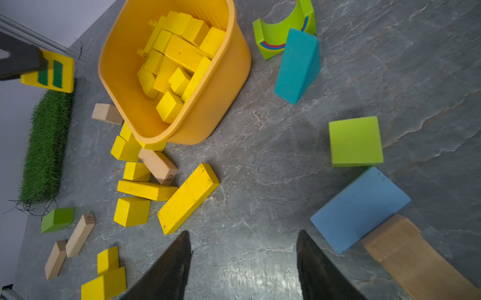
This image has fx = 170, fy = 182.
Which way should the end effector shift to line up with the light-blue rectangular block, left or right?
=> Right.
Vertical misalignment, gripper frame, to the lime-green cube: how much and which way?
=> Up by 3.8 cm.
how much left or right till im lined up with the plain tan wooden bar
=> Left by 11.7 cm.
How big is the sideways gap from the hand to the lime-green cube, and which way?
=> Right by 7.8 cm.
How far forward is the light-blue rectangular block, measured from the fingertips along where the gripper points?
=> 2.7 cm.
